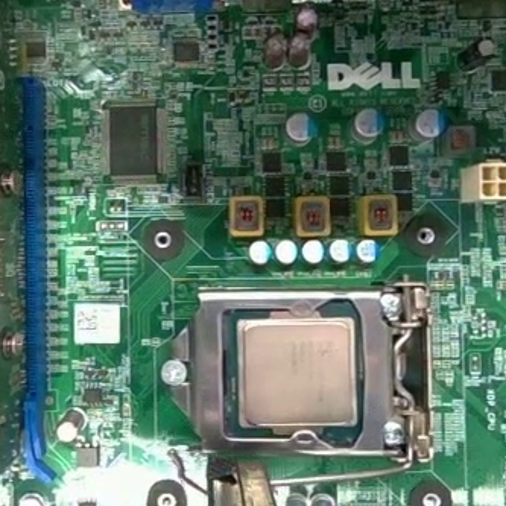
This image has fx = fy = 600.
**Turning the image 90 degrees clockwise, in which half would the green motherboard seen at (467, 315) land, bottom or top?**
Bottom

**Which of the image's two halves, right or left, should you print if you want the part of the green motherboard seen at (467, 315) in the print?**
Right

